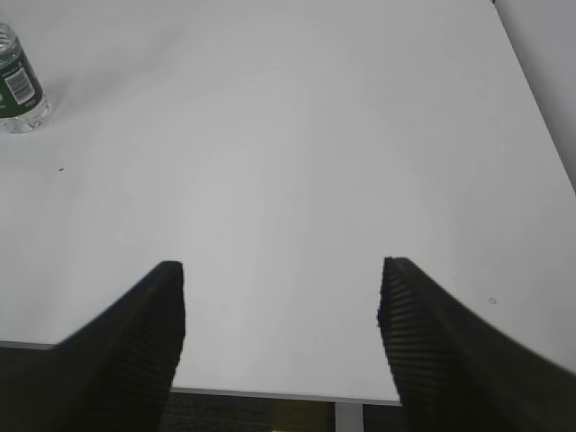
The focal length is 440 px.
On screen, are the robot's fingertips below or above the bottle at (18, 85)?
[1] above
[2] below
2

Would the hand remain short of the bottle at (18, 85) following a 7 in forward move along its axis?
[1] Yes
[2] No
1

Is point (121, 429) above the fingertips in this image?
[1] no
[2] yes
1

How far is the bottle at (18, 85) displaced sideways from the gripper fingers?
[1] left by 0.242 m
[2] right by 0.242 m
1

